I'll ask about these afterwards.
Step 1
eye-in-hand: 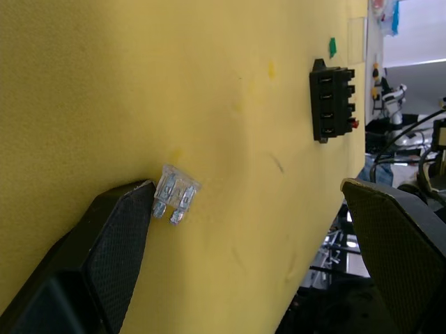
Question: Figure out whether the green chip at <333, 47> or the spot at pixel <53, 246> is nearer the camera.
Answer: spot at pixel <53, 246>

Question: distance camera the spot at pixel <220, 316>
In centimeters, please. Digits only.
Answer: 12.7

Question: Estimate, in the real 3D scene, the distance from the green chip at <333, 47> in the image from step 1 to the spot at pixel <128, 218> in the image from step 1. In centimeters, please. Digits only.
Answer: 31.0

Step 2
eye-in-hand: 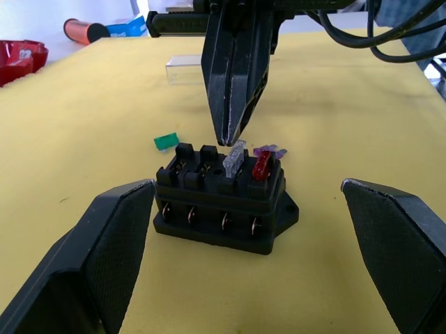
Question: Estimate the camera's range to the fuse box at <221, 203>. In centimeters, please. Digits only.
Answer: 13.2

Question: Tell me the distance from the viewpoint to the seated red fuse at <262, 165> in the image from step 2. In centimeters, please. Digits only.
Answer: 13.0

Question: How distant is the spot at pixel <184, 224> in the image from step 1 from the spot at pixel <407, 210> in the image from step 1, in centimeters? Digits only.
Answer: 7.4

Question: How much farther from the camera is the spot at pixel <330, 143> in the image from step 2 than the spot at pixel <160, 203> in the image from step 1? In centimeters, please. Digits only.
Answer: 9.2

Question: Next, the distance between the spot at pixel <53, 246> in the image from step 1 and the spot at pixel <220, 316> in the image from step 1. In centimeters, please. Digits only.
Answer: 9.1

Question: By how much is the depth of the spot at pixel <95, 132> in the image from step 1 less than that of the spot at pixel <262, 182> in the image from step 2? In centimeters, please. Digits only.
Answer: 4.5

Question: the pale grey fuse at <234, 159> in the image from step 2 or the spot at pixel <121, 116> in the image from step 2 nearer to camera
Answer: pale grey fuse at <234, 159> in the image from step 2

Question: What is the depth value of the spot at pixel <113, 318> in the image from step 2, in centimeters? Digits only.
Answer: 6.7

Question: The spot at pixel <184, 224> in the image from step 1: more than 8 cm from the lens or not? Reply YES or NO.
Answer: YES

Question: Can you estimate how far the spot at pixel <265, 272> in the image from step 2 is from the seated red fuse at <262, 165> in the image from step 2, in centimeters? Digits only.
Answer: 4.8

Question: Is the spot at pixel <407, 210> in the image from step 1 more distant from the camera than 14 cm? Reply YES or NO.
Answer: NO

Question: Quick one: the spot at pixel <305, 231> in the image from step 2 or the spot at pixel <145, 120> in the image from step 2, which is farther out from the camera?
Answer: spot at pixel <145, 120> in the image from step 2

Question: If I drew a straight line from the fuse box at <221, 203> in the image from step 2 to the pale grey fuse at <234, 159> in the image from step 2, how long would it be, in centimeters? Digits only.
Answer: 2.2

